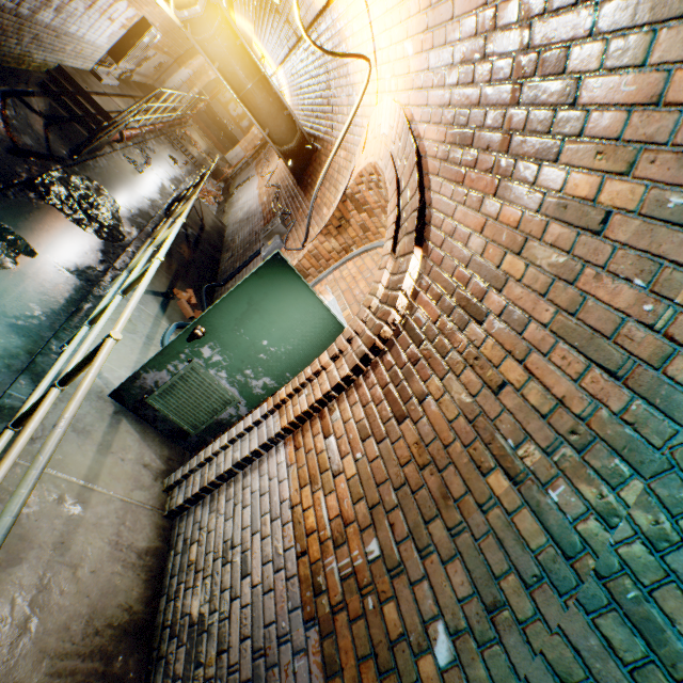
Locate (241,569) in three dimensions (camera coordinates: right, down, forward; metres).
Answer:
(-0.64, 1.47, 2.20)

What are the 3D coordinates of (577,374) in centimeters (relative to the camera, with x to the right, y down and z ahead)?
(85, 12, 123)

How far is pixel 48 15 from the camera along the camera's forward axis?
18.7 ft

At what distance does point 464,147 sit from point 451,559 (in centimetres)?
205

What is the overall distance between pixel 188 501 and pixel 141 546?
0.42 metres

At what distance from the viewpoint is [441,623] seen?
4.46 feet

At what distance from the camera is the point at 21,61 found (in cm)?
616

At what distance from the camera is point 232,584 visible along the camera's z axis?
2176 millimetres

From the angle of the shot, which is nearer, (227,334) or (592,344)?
(592,344)

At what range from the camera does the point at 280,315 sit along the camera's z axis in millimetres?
3021

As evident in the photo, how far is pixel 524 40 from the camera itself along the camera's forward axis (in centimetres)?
137

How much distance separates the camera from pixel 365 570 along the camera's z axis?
1.69 m

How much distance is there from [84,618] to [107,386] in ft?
6.03

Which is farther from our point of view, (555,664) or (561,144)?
(561,144)

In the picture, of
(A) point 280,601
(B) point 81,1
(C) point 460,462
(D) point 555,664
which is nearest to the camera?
(D) point 555,664

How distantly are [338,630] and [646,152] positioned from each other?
2.22m

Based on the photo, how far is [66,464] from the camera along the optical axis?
2.54 metres

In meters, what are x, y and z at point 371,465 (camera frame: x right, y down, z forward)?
(0.18, 0.73, 2.01)

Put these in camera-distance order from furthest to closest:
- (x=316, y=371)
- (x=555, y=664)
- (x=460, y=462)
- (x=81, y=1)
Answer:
(x=81, y=1) > (x=316, y=371) > (x=460, y=462) > (x=555, y=664)

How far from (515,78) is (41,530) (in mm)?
3601

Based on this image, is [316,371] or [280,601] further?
[316,371]

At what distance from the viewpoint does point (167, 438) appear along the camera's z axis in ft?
11.3

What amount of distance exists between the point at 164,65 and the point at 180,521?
17.1 meters
